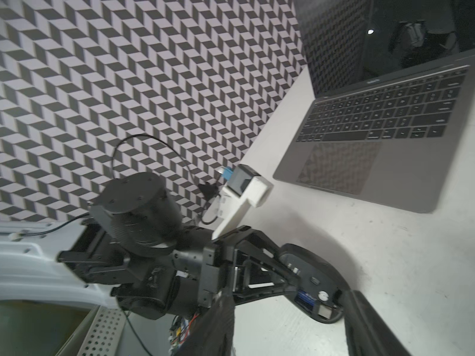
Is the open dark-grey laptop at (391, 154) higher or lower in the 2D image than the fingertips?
The open dark-grey laptop at (391, 154) is higher in the 2D image.
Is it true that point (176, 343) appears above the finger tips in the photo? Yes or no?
No.
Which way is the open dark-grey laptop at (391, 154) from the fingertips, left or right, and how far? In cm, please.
Maybe 16 centimetres right.
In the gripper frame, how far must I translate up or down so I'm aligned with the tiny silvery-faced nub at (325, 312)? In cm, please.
It's 12 centimetres down.
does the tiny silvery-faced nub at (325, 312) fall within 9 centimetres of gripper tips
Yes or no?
No.
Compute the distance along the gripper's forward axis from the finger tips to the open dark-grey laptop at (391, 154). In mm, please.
181 millimetres in the pointing direction.
